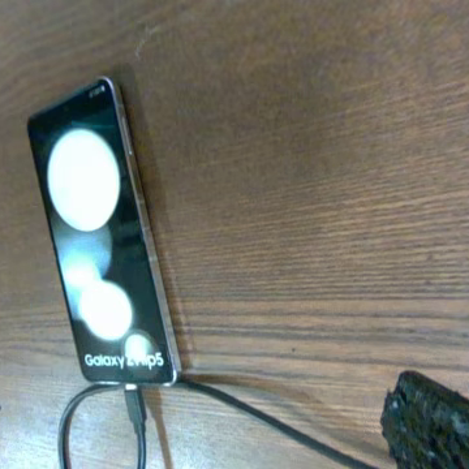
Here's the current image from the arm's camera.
1. Determine the length of the phone near (80, 134).
164 mm
2. Camera distance of the phone near (80, 134)?
232 mm
